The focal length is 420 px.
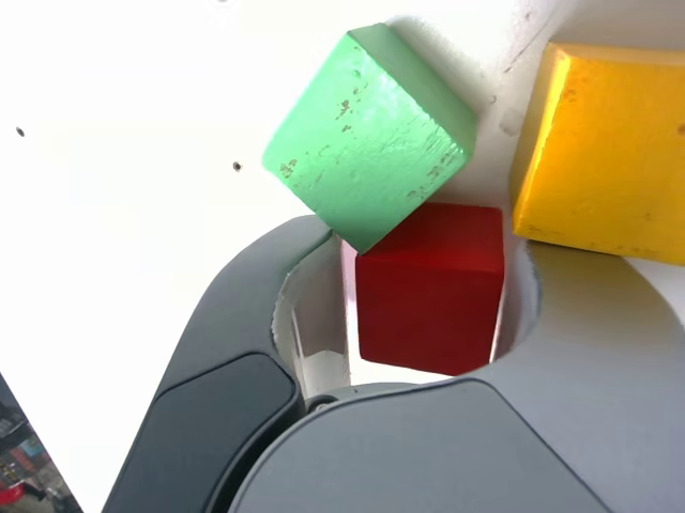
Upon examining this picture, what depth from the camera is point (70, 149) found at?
0.18 m

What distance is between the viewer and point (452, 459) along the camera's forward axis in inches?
2.06

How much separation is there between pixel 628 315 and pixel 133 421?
32.0cm

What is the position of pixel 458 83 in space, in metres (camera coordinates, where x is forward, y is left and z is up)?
(0.122, -0.035, 0.051)

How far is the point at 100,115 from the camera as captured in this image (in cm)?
16.7

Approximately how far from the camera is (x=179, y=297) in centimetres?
21.0

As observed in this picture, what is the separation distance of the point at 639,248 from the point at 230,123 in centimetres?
13.0

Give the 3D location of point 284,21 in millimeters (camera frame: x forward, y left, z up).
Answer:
(127, 17, 72)

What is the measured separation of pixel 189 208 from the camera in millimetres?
178

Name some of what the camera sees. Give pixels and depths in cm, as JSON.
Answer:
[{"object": "green cube", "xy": [369, 134], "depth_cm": 9.3}, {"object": "red cube", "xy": [430, 286], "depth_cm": 10.8}]

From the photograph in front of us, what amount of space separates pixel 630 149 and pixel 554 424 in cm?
5.8

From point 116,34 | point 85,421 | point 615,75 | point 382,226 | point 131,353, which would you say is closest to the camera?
point 615,75

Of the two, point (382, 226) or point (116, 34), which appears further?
point (116, 34)

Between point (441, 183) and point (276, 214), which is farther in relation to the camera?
point (276, 214)

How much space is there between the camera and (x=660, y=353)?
6.4 centimetres

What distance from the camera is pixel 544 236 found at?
9.3 cm

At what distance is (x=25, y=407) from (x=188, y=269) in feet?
0.87

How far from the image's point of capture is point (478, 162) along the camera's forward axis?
0.13 meters
